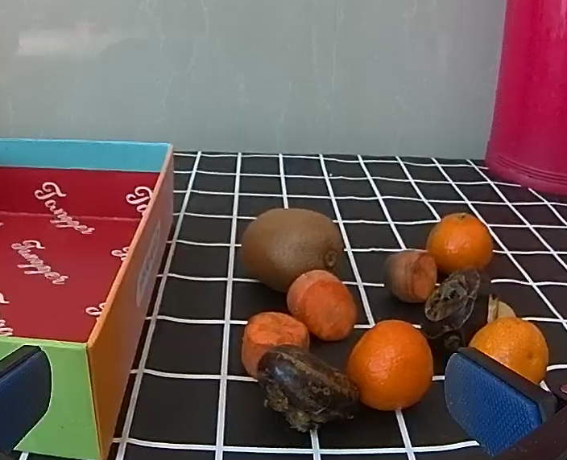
Q: From the camera's point of view, which is nearer: the spot at pixel (439,300) or the spot at pixel (407,58)?
A: the spot at pixel (439,300)
Q: Going by depth from the camera, is the spot at pixel (80,232) the nearer one relative to the spot at pixel (560,145)?
A: yes
Q: What's the z-distance of the spot at pixel (540,132) from the camera? In centimetres, please.
A: 52.0 cm
Q: Tell me how far into the scene the spot at pixel (406,401) sits, measured from the camera. In centimetres, please.
A: 24.6 cm
Q: Find the real distance, not the image one, between the spot at pixel (560,145) and the spot at pixel (99,274). In centimetres, please.
A: 41.7 cm
Q: Roughly how far is the spot at pixel (407,58) from the spot at pixel (406,401) in the actual scene? In centimetres, please.
A: 43.0 cm
Q: Distance of the spot at pixel (99,274) from the lens? In centimetres, please.
A: 34.3 cm
